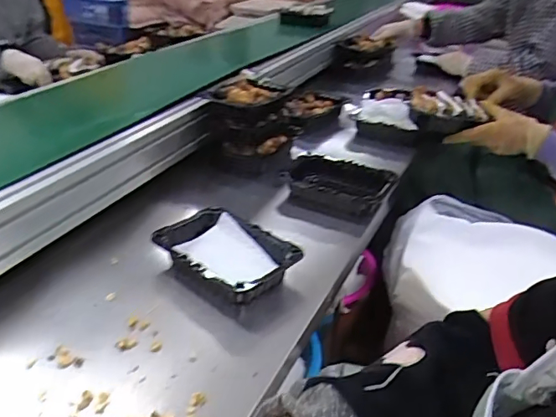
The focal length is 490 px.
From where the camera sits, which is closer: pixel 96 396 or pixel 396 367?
pixel 396 367

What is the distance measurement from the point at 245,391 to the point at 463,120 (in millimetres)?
723

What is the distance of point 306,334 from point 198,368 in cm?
14.4

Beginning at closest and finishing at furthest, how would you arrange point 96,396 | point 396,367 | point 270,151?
point 396,367 < point 96,396 < point 270,151

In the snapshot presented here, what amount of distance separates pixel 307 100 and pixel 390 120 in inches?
9.75

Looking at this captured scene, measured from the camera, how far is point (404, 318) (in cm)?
83.0

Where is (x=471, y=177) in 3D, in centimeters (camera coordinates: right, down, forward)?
(41.7, -6.8, 105.6)

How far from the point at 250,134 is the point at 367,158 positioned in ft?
0.929

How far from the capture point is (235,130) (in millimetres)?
916

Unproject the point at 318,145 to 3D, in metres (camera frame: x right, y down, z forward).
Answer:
(0.094, -0.146, 1.131)

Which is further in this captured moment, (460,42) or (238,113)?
(460,42)

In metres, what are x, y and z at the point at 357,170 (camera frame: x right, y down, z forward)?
(0.149, -0.071, 0.913)

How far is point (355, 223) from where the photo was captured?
797mm

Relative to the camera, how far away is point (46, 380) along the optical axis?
0.510 metres

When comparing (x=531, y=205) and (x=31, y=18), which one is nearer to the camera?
(x=531, y=205)

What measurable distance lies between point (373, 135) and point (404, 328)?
1.499ft

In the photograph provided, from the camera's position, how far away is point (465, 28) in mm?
1699

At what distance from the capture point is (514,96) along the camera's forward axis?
42.11 inches

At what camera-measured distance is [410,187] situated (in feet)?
3.431

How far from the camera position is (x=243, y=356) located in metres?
0.545

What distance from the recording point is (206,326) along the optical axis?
571mm

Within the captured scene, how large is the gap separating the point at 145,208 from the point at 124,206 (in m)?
0.036

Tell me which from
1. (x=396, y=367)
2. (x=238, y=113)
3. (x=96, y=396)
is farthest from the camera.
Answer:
(x=238, y=113)
